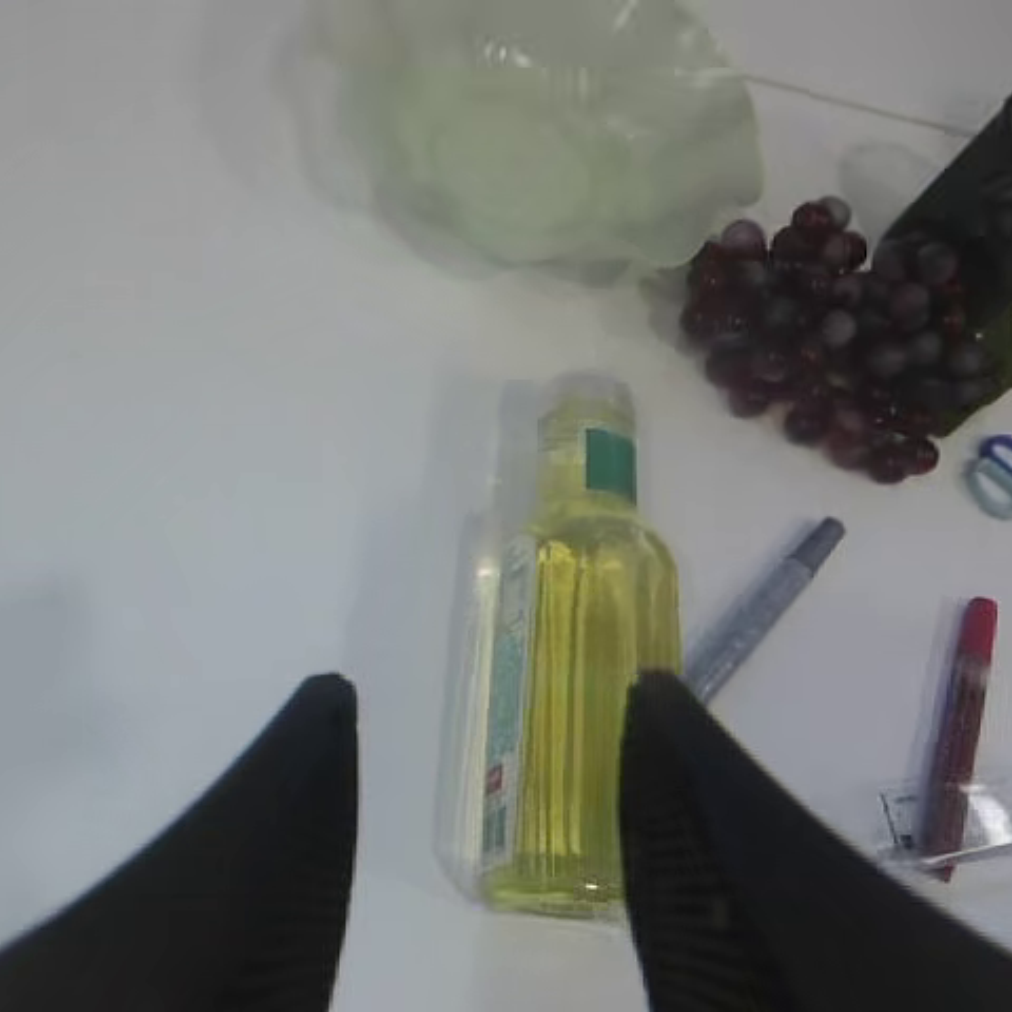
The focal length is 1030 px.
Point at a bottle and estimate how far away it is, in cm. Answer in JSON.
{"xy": [587, 620], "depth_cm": 35.7}
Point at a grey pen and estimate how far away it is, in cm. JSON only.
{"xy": [741, 631], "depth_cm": 43.3}
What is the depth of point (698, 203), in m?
0.506
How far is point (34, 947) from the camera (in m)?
0.069
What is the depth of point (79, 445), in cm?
39.6
